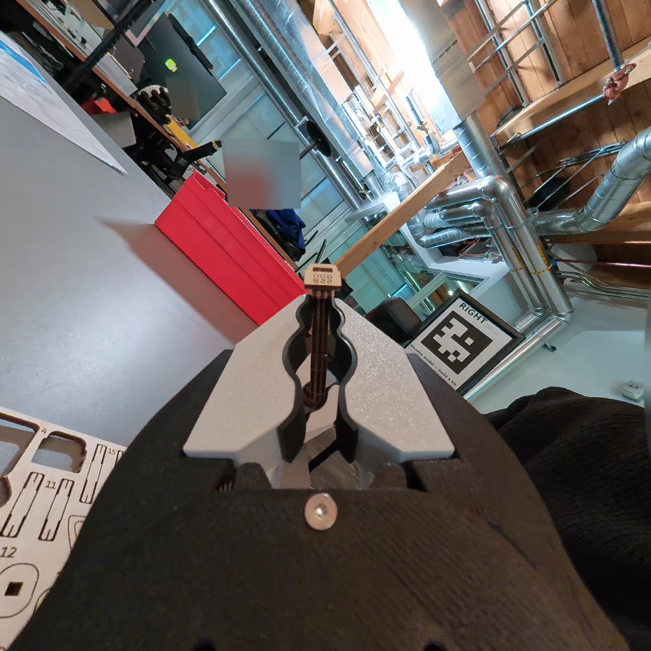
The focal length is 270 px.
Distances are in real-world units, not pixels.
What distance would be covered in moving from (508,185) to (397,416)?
2.873 m

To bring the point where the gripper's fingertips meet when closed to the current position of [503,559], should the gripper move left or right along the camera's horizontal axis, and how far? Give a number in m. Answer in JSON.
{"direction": "right", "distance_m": 0.029}

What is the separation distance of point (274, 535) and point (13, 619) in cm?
9.0

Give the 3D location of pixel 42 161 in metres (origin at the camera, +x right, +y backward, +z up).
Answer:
(-0.284, -0.275, 0.165)

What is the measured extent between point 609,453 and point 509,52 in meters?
3.587

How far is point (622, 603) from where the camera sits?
18.8 cm

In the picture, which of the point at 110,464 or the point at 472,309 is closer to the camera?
the point at 110,464

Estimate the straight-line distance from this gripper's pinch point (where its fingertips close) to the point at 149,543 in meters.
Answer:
0.122

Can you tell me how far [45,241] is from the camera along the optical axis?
198mm

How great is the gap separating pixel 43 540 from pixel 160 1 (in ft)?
5.095

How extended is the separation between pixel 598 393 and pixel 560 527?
2.810 m

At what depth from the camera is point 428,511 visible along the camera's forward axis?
50mm

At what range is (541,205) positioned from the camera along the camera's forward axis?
2732 mm

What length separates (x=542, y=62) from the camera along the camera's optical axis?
2263 mm

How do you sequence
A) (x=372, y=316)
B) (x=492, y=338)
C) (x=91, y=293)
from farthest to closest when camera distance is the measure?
(x=492, y=338)
(x=372, y=316)
(x=91, y=293)

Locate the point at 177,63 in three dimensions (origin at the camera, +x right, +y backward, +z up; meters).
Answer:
(-2.458, -4.526, 4.346)

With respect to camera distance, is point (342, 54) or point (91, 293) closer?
point (91, 293)

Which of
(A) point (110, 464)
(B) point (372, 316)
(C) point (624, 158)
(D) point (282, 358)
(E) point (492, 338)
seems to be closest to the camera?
(D) point (282, 358)

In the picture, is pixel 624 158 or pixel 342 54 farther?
pixel 342 54

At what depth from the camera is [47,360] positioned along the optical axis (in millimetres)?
138

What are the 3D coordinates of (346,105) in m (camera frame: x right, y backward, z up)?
(0.300, -3.989, 3.216)

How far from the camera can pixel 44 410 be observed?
4.79 inches

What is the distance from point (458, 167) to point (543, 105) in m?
0.758

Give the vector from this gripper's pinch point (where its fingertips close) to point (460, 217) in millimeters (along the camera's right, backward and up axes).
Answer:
(1434, -2739, 1133)

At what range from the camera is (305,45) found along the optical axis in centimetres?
375.4

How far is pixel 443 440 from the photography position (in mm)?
67

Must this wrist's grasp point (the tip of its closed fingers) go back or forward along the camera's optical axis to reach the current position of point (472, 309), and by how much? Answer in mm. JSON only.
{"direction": "forward", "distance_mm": 730}
